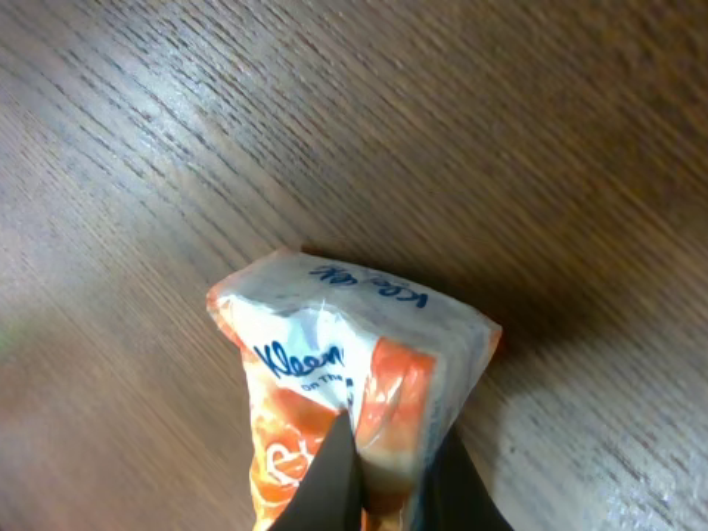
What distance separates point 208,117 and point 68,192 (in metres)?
0.063

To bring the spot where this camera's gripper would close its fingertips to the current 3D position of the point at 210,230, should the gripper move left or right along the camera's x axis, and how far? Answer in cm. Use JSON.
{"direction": "left", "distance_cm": 4.2}

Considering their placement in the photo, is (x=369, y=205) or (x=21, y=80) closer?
(x=369, y=205)

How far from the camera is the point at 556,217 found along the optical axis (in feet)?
0.257

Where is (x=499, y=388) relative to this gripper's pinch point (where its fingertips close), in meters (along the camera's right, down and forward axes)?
(0.023, -0.009, 0.001)

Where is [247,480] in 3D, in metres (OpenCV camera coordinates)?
(-0.033, 0.067, 0.152)

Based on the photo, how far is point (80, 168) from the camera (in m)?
0.138

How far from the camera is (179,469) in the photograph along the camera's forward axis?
6.73 inches

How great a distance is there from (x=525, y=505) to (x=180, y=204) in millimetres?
108

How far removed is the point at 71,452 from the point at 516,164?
21.9cm

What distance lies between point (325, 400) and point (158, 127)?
3.04 inches

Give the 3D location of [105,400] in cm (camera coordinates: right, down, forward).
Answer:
(-8.9, 4.9, 17.9)

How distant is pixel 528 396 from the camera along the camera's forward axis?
0.304 feet

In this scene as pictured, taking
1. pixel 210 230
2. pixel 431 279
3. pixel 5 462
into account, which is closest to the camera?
pixel 431 279

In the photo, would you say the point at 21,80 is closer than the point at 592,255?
No

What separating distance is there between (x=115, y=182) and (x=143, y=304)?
3.6 centimetres

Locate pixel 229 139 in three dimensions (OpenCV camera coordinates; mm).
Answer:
(-27, -28, 108)

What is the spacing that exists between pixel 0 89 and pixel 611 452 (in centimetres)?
18.1

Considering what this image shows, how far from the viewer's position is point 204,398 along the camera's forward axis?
0.485 feet

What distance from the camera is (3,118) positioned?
147 millimetres

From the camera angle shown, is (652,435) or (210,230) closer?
(652,435)

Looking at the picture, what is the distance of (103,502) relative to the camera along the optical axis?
21.3 cm

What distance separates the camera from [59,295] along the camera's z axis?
0.168 meters

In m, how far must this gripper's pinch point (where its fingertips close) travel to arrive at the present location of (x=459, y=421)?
0.019

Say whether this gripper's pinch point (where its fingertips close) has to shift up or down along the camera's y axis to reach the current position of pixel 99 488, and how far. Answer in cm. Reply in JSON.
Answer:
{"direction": "down", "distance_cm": 6.0}

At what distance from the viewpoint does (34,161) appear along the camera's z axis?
147 mm

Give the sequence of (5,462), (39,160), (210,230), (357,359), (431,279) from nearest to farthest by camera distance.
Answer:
(357,359) → (431,279) → (210,230) → (39,160) → (5,462)
